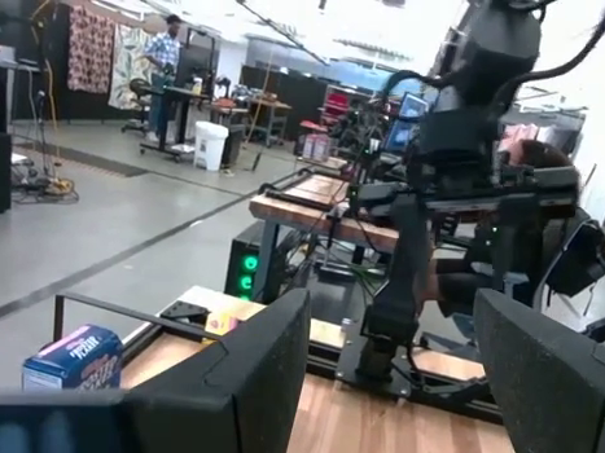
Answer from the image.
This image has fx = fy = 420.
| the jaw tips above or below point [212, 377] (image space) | above |
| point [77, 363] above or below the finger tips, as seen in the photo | below |
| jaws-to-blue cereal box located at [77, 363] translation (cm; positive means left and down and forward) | (25.8, 17.3, 20.6) |
